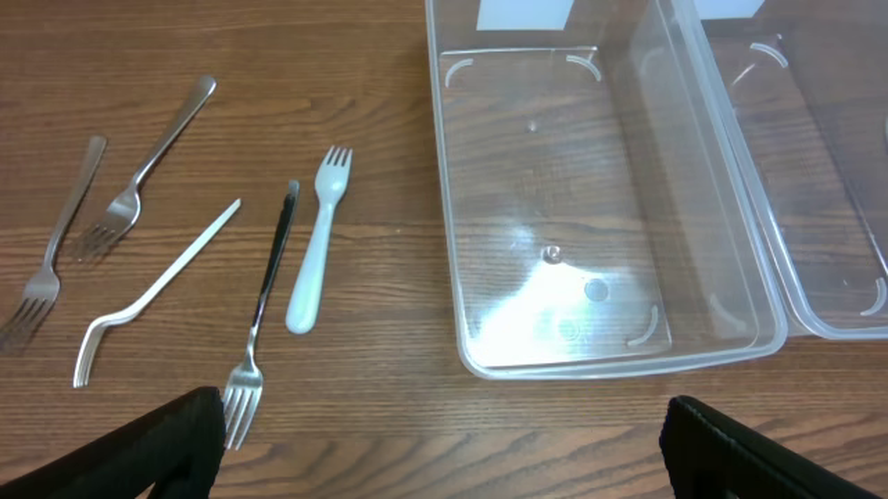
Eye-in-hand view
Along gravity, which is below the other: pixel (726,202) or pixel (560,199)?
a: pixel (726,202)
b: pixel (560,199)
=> b
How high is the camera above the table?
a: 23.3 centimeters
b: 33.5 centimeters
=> b
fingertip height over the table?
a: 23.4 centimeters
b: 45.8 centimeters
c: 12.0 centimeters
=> a
